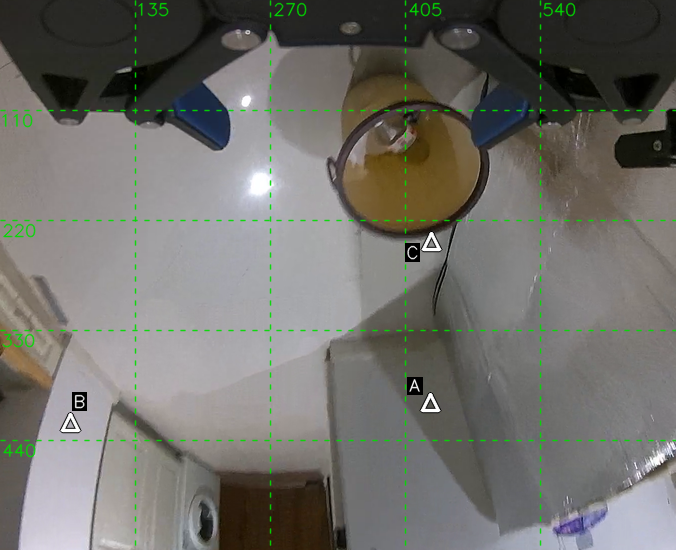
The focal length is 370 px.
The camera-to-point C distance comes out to 99.6 centimeters.
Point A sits 109.9 centimeters from the camera.
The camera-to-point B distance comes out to 112.2 centimeters.
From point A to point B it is 136.0 centimeters.
